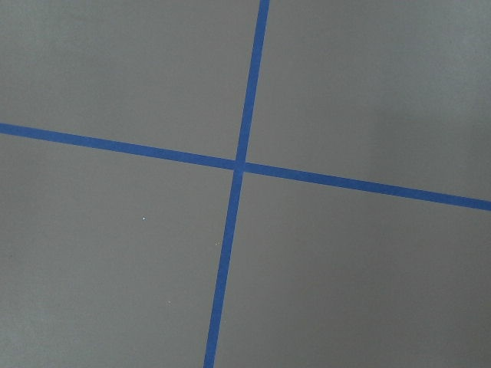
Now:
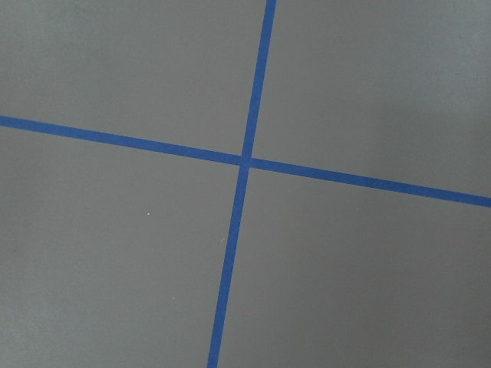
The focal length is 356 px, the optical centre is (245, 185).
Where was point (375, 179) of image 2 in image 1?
[368, 183]
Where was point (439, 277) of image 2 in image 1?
[432, 278]
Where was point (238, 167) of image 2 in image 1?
[232, 171]
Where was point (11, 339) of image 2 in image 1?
[8, 344]
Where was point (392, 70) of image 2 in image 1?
[384, 74]
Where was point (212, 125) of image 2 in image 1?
[206, 130]
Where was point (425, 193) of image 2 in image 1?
[417, 196]
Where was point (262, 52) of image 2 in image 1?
[255, 58]
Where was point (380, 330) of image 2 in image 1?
[375, 332]
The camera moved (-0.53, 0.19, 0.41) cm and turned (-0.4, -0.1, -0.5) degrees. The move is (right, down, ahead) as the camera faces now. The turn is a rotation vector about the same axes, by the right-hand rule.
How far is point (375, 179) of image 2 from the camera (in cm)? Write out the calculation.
In image 1: (368, 183)
Lens distortion: small
Without the rotation = (368, 183) rotated by (0.4, 0.1, 0.5) degrees = (369, 182)
Disparity in x = 369 - 375 = -6 px, too small to triangulate
Depth by eye ≈ 35.8 cm
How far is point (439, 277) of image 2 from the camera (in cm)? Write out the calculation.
In image 1: (432, 278)
Lens distortion: small
Without the rotation = (432, 278) rotated by (0.4, 0.1, 0.5) degrees = (432, 277)
Disparity in x = 432 - 439 = -7 px, too small to triangulate
Depth by eye ≈ 35.8 cm
